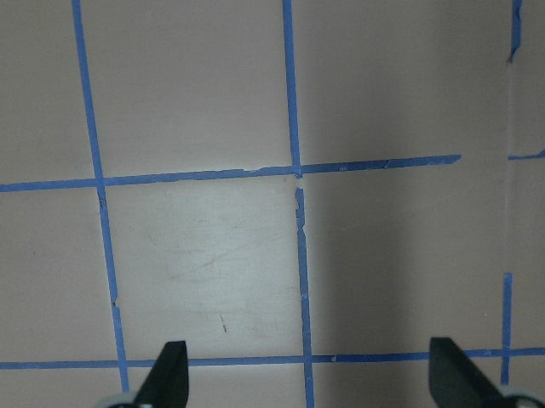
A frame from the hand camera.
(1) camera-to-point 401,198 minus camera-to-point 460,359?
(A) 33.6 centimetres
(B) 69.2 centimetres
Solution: (A) 33.6 centimetres
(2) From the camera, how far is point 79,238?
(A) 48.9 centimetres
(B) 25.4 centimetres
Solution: (A) 48.9 centimetres
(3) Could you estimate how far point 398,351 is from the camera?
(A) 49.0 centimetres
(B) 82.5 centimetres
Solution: (A) 49.0 centimetres
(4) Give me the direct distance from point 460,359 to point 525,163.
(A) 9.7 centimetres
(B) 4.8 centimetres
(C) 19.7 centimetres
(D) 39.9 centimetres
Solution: (D) 39.9 centimetres
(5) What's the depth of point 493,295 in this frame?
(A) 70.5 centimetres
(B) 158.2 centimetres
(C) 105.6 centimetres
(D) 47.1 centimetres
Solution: (D) 47.1 centimetres
